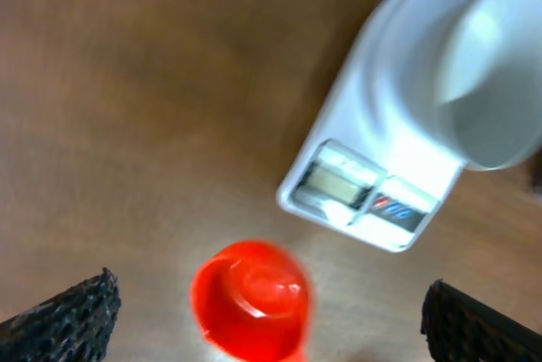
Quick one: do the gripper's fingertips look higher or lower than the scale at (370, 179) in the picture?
lower
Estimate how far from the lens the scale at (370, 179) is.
10.7 inches
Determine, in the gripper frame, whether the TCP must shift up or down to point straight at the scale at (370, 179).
down
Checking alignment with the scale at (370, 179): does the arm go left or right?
right
